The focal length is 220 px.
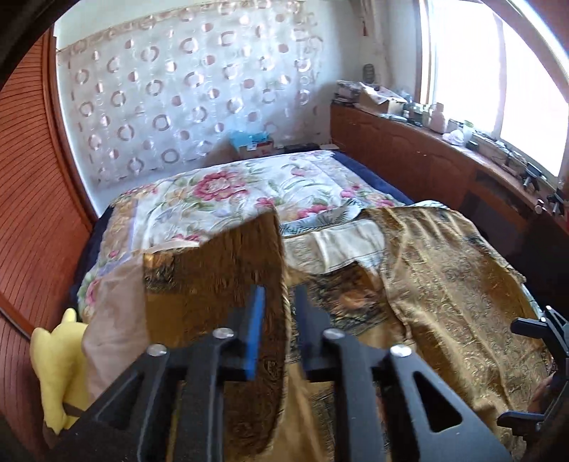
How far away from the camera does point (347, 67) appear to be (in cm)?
157.1

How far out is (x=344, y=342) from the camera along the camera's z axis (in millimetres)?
70

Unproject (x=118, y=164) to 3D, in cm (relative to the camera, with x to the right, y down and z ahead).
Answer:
(-133.6, -61.9, 139.4)

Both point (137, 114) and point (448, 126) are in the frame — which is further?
point (137, 114)

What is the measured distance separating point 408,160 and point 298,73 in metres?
1.162

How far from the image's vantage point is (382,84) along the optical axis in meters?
1.475

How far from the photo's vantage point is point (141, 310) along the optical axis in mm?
192

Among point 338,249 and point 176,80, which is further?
point 176,80

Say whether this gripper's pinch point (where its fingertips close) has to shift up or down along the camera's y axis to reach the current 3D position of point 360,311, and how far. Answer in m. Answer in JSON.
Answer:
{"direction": "down", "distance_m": 0.044}

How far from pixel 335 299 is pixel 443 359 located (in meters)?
0.146

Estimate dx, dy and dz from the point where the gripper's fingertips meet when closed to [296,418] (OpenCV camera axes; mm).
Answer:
(15, 122, 13)

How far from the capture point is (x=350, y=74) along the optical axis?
1.627 metres

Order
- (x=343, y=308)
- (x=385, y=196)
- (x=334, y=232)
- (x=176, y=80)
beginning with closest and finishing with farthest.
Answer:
1. (x=343, y=308)
2. (x=334, y=232)
3. (x=385, y=196)
4. (x=176, y=80)

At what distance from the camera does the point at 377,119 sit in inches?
55.24

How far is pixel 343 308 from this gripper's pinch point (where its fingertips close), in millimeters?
122

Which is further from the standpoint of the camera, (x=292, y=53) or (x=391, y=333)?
(x=292, y=53)

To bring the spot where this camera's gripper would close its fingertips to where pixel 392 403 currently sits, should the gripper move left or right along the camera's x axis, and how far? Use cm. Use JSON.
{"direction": "right", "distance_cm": 3.6}

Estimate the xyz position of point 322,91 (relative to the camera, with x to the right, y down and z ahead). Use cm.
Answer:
(39.7, -135.2, 167.7)

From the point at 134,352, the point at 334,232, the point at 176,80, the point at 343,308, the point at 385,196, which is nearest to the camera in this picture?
the point at 134,352

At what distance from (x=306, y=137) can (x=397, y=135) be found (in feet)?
2.933

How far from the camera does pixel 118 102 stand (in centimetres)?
110.3

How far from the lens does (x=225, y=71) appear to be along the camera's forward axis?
1325 millimetres

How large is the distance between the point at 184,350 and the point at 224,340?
1.7cm

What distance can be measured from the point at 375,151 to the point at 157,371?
6.152 feet

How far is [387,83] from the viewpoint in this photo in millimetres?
1451

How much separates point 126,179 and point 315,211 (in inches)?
64.95

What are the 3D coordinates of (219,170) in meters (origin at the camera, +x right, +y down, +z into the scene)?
(-0.323, -0.369, 1.131)
